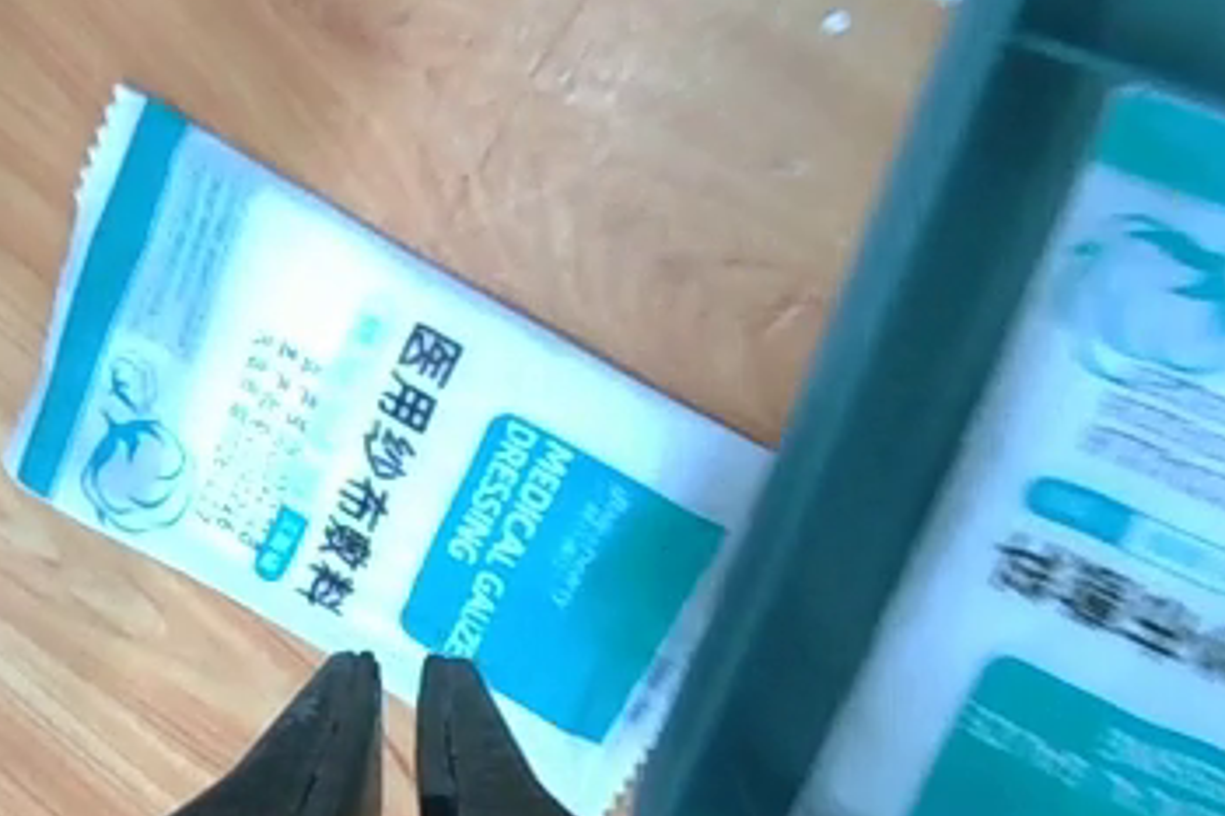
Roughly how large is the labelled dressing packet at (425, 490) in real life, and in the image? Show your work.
Physical size ≈ 9.8 cm
Edge pixels: (64, 281), (691, 644)
Size in pixels = √((691 − 64)² + (644 − 281)²) = 724 px
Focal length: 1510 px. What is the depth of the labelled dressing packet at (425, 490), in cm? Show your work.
Distance from the camera = focal length × physical size ÷ size in pixels = 1510 × 9.8 ÷ 724 = 20.4 cm
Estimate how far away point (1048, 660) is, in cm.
16.9
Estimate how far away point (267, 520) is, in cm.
20.6
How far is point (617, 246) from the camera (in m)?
0.18
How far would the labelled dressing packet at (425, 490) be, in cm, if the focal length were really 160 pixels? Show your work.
Distance from the camera = focal length × physical size ÷ size in pixels = 160 × 9.8 ÷ 724 = 2.2 cm
